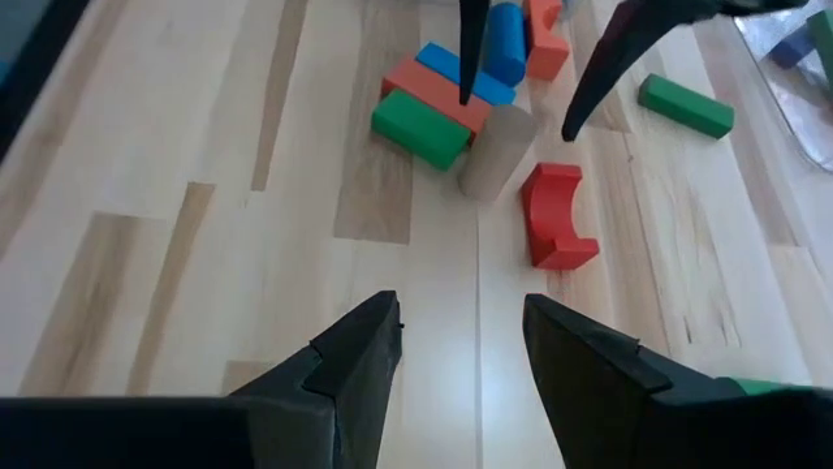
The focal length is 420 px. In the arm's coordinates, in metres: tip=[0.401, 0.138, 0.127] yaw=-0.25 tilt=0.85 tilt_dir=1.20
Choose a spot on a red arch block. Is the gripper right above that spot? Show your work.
Red arch block: at (562, 252)
Spot straight below the gripper: (407, 384)
Offset right in the image ~ 0.084 m
Offset up in the image ~ 0.070 m
Image right, in the arm's axes = (cos(yaw), sin(yaw)) = (cos(-0.25), sin(-0.25)) = (0.969, -0.247)
Image up, in the arm's axes = (-sin(yaw), cos(yaw)) = (0.247, 0.969)
Move = offset right * image right + offset up * image up = 0.084 * (0.969, -0.247) + 0.070 * (0.247, 0.969) = (0.099, 0.047) m
Goal = tip + move = (0.401, 0.138) + (0.099, 0.047) = (0.500, 0.185) m
Length of the move = sqrt(0.099**2 + 0.047**2) = 0.110 m
Lined up (within 0.02 m)? 0.110 >= 0.02, so no
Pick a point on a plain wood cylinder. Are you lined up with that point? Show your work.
Plain wood cylinder: at (504, 138)
Spot straight below the gripper: (407, 384)
Offset right in the image ~ 0.042 m
Offset up in the image ~ 0.117 m
Image right, in the arm's axes = (cos(yaw), sin(yaw)) = (cos(-0.25), sin(-0.25)) = (0.969, -0.247)
Image up, in the arm's axes = (-sin(yaw), cos(yaw)) = (0.247, 0.969)
Move = offset right * image right + offset up * image up = 0.042 * (0.969, -0.247) + 0.117 * (0.247, 0.969) = (0.070, 0.103) m
Goal = tip + move = (0.401, 0.138) + (0.070, 0.103) = (0.471, 0.241) m
Length of the move = sqrt(0.070**2 + 0.103**2) = 0.125 m
Lined up (within 0.02 m)? 0.125 >= 0.02, so no
